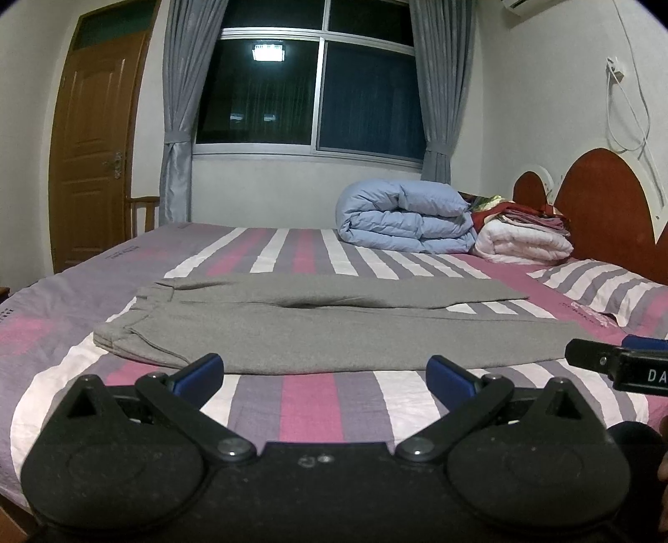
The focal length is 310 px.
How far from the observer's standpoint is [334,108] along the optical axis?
1.908 m

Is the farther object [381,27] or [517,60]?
[381,27]

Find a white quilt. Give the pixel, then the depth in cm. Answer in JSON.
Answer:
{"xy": [522, 244], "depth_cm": 113.4}

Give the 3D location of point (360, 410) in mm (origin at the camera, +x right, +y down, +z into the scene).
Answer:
(32, 124, 293)

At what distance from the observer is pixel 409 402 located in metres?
0.307

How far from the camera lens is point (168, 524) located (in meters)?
0.036

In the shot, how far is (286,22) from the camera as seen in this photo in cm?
164.6

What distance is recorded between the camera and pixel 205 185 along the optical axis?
1.871 meters

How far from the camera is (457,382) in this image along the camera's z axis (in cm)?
10.8

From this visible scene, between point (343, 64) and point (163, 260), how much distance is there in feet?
6.227

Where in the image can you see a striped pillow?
[606, 288]

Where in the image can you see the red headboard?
(601, 201)

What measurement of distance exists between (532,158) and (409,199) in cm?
110.3

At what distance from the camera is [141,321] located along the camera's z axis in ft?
1.306

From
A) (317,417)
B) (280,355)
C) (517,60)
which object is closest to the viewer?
(317,417)

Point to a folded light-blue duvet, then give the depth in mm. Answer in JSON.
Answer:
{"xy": [401, 219], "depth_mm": 1149}

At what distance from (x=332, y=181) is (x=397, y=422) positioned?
1906 millimetres

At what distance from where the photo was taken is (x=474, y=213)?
1.187 metres

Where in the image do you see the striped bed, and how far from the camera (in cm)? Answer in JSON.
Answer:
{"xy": [309, 401], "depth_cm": 30.0}

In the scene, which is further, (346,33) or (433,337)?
(346,33)

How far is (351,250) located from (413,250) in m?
0.272

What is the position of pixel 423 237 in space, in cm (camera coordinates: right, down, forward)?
(37.9, -19.3, 119.5)
